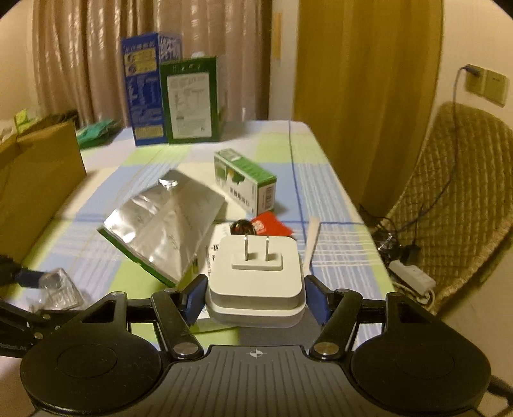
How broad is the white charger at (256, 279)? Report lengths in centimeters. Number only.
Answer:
5.0
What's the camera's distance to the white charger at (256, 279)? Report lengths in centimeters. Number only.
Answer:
12.1
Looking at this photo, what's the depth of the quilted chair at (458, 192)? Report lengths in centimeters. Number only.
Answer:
47.2
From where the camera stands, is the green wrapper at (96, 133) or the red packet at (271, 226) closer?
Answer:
red packet
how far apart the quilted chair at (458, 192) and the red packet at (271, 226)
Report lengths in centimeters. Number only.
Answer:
56.9
